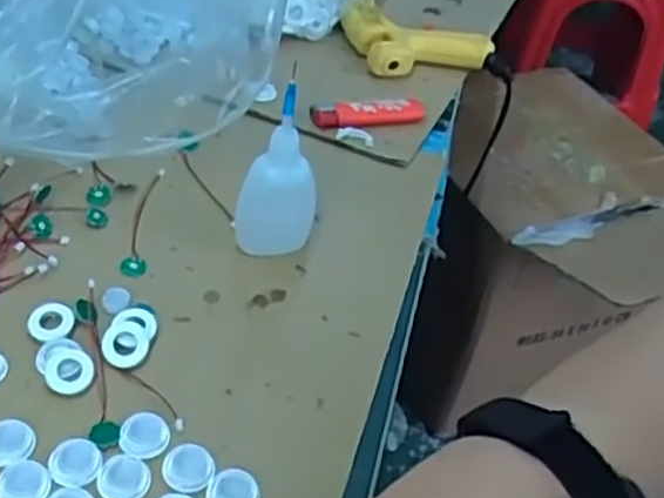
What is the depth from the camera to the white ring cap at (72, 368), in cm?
39.3
